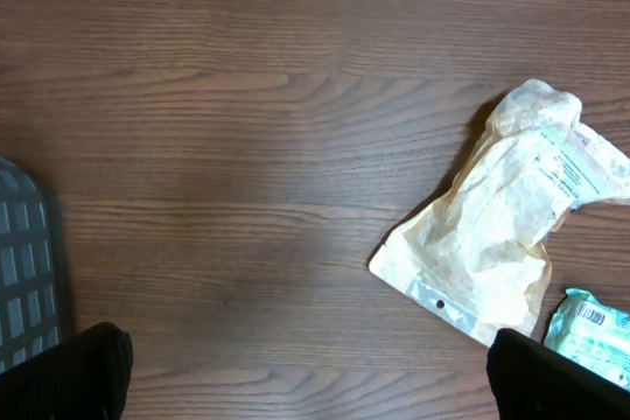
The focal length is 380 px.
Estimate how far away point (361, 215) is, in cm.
36.4
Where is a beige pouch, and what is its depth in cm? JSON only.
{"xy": [461, 258], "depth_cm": 33.0}
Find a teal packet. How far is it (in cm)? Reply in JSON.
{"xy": [596, 336], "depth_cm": 34.7}
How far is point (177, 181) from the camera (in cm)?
36.0
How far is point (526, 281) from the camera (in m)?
0.335
